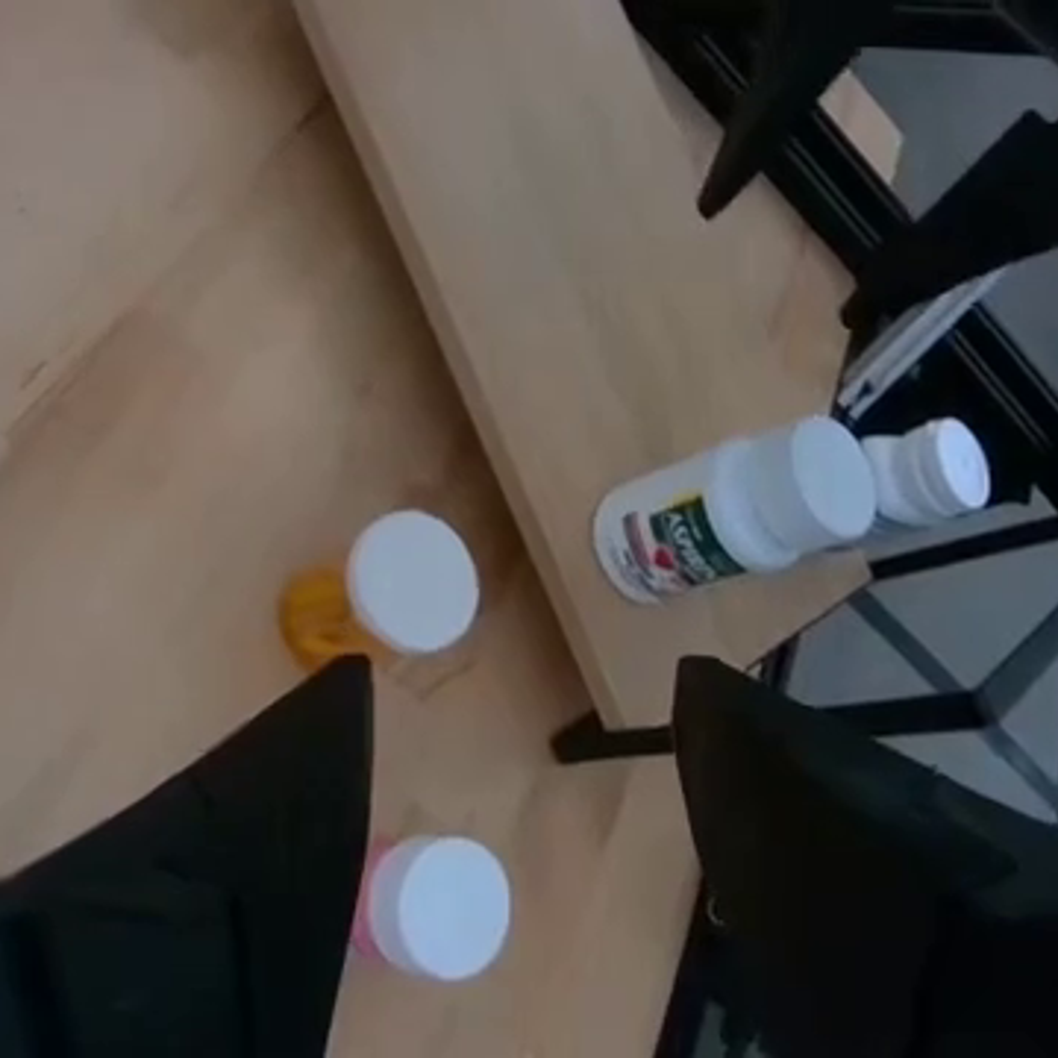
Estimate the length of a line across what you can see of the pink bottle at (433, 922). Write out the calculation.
Physical size ≈ 3.8 cm
Edges: (433, 836), (433, 980)
Size in pixels = 980 - 836 = 144 px
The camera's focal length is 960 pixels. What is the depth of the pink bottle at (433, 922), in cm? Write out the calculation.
Depth = focal length * physical size / size in pixels = 960 * 3.8 / 144 = 25.3 cm
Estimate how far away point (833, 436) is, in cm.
32.2
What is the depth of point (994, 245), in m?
0.255
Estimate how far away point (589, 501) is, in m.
0.383
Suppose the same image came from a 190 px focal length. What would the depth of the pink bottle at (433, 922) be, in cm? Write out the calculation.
Depth = focal length * physical size / size in pixels = 190 * 3.8 / 144 = 5.0 cm
